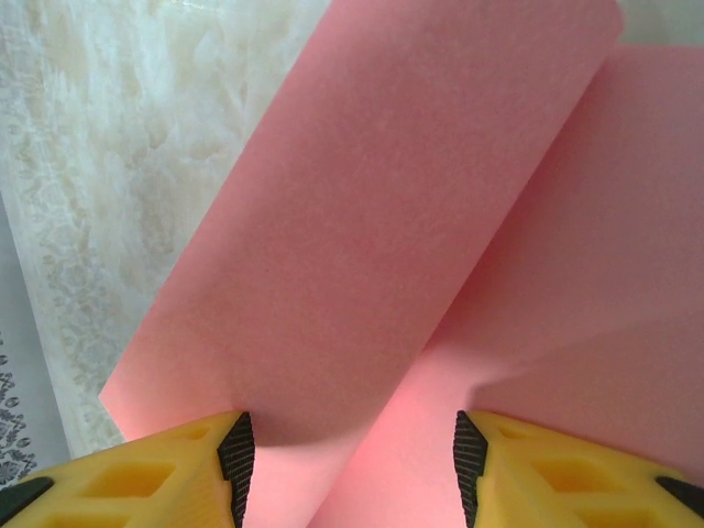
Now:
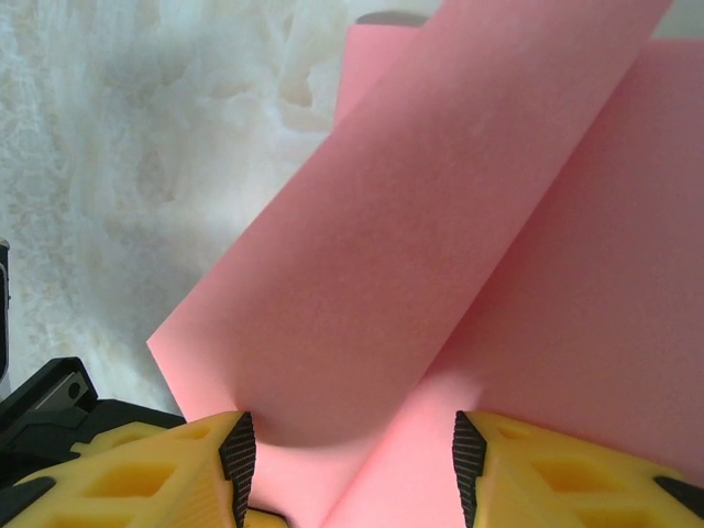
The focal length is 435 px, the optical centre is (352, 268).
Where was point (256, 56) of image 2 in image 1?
[222, 120]
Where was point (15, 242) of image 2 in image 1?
[52, 291]
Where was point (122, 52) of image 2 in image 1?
[115, 120]
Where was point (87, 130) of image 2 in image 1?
[96, 190]
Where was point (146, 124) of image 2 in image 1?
[143, 183]
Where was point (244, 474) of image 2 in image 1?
on the gripper
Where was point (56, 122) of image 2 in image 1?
[70, 184]
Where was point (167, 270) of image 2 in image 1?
hidden
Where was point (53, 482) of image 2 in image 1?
on the gripper
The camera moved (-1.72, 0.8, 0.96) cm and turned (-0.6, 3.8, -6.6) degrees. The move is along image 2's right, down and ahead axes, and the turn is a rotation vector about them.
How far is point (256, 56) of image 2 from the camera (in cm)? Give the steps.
In image 1: (222, 120)
Lens distortion: small
Corrected for the turn = (222, 120) rotated by (0.6, -3.8, 6.6) degrees = (208, 96)
Shift in x = 208 - 256 = -48 px
Pixels from centre = 208 - 352 = -144 px
Depth = (focal length * move right - pixels from centre * move ahead) / shift = (435 * (-1.72) - (-144) * 0.96) / (-48) = (-748.2 - (-138.24)) / (-48) = -609.96 / (-48) = 12.7 cm
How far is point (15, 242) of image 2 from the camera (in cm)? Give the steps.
In image 1: (52, 291)
Lens distortion: small
Corrected for the turn = (52, 291) rotated by (0.6, -3.8, 6.6) degrees = (7, 249)
Shift in x = 7 - 15 = -8 px, too small to triangulate
Depth ≈ 39.7 cm
